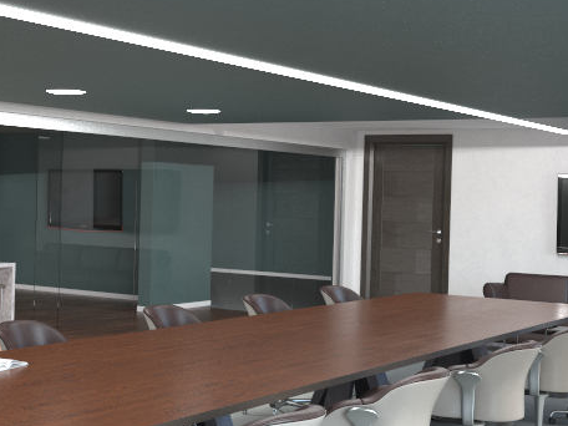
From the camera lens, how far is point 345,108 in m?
7.82

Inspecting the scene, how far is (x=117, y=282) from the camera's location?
9158mm

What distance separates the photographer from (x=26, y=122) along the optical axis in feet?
26.5

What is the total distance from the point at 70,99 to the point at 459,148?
5.94 metres

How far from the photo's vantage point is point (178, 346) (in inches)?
198

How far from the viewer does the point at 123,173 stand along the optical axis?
362 inches

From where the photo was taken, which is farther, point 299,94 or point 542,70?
point 299,94

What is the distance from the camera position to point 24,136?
50.5ft

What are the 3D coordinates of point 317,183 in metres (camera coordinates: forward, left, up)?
(12.24, -0.35, 0.32)

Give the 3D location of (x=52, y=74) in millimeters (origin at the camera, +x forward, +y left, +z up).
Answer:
(5827, 1237, 747)

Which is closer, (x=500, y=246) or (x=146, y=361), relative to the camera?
(x=146, y=361)

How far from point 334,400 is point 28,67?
2.38 m

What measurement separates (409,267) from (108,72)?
7.39m

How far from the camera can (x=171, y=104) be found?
25.1 ft

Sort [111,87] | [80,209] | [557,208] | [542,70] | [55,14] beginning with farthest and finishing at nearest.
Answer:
[557,208]
[80,209]
[111,87]
[542,70]
[55,14]

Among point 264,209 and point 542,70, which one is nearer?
point 542,70

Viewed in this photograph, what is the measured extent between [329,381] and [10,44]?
1.95 metres

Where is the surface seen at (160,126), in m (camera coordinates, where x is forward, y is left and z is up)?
(9.47, 1.07, 0.75)

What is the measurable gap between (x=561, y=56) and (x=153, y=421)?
2.53m

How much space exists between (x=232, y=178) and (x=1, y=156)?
6.06 metres

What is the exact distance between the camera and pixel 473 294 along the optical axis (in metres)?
12.2

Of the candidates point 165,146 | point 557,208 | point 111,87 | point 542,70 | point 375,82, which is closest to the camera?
point 542,70

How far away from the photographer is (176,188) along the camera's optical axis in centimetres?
987
